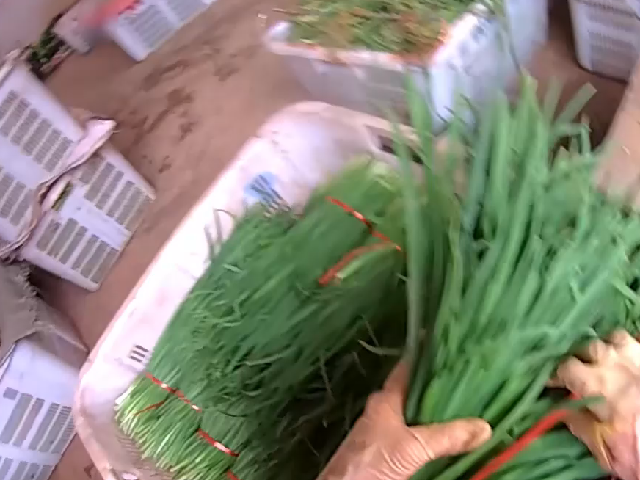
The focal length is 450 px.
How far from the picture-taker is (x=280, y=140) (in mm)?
806

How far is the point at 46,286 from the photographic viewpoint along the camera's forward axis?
1.330m

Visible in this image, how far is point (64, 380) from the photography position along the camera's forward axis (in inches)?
40.24

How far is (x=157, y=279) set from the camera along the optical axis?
71.8 cm

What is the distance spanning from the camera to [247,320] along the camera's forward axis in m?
0.628

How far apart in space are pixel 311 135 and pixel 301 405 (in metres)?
0.485

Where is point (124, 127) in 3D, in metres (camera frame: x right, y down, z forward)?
(-0.911, -0.548, 1.938)

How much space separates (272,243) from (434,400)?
47.8 cm

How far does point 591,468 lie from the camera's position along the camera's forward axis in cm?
26.2

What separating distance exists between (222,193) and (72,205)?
70.6cm

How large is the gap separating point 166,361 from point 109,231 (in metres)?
0.761

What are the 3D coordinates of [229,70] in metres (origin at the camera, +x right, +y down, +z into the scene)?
(-0.384, -0.721, 1.790)

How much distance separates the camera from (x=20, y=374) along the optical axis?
865 millimetres

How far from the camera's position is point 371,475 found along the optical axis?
277 mm

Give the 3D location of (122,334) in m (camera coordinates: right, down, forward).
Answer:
(-0.336, 0.148, 0.699)

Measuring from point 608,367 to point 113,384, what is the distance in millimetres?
729

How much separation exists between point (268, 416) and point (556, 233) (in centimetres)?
42.2

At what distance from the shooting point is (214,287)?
75.5 cm
